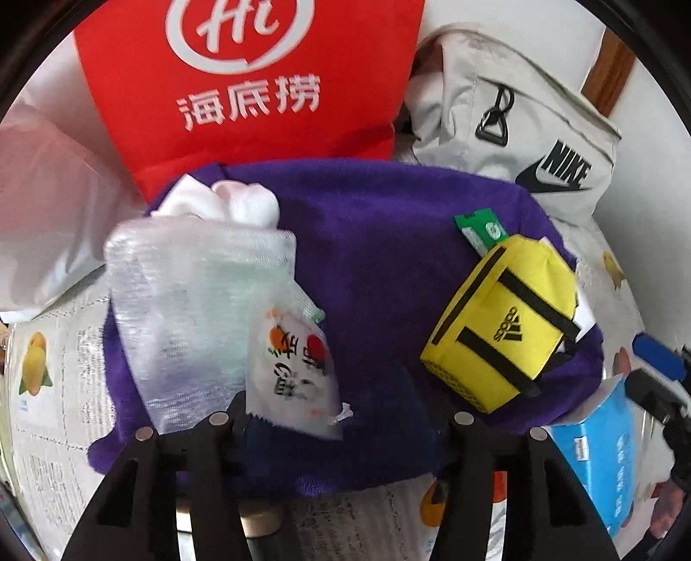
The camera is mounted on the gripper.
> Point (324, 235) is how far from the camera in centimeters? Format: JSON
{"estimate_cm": 19.1}
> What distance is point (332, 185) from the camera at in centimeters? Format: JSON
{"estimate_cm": 19.5}
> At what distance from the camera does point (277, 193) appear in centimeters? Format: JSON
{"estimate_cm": 18.8}
